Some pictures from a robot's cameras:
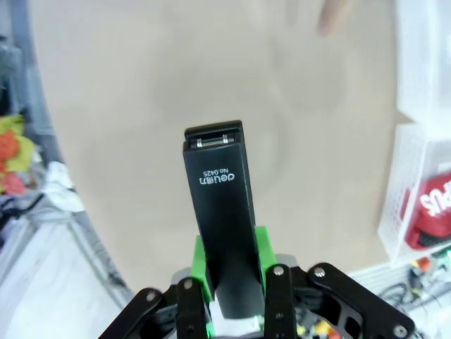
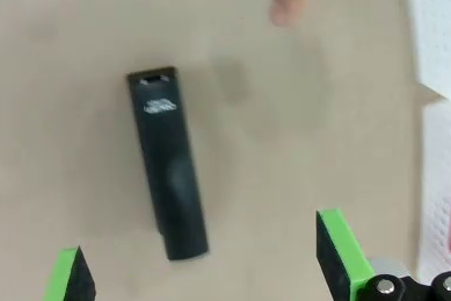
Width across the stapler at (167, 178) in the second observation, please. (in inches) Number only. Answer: 1.1
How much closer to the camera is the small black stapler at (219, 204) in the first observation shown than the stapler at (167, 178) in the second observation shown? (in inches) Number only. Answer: 5.0
